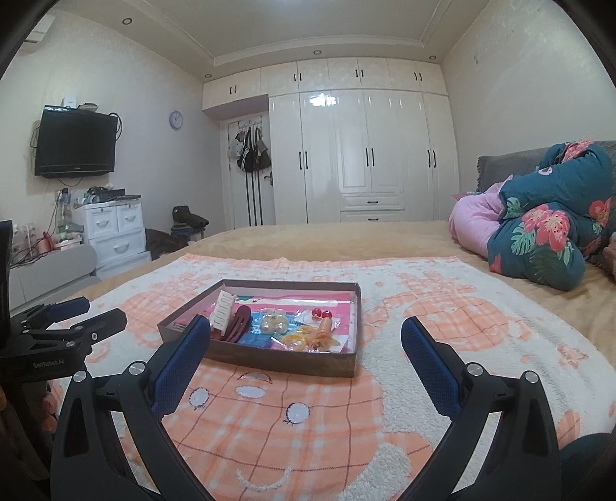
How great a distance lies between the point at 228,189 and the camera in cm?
346.6

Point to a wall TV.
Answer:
(74, 140)

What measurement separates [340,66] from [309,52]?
1.432 ft

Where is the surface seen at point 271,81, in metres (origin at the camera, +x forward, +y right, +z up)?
(2.491, -0.454, 2.266)

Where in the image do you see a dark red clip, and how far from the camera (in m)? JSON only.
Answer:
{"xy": [239, 327], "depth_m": 0.354}

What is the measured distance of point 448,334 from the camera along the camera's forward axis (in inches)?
11.84

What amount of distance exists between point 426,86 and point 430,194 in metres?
1.490

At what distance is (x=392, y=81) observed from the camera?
2.280m

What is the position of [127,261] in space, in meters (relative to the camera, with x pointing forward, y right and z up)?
(1.339, -1.272, -0.058)

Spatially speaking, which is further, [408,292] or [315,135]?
[315,135]

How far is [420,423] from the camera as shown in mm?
160

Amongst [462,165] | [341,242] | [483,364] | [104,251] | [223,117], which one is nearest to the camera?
[483,364]

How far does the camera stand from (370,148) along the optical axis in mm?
2556

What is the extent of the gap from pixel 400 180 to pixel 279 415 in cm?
285.0

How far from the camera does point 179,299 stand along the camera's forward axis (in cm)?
48.6

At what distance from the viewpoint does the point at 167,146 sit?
2.129 meters

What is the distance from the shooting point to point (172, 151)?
223.3 centimetres

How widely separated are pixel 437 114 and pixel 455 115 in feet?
0.818

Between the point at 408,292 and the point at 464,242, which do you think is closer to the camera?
the point at 408,292
